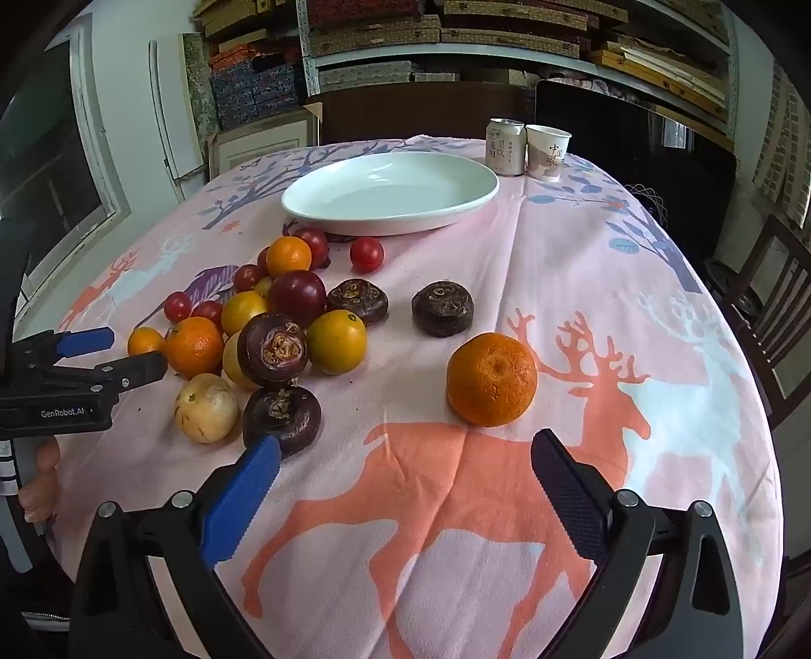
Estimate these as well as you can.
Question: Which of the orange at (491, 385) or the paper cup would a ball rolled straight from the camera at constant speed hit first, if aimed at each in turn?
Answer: The orange.

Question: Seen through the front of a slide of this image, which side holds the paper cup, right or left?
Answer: Right.

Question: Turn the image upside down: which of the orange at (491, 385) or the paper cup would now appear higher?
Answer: The orange.

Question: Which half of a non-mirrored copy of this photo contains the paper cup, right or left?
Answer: Right.

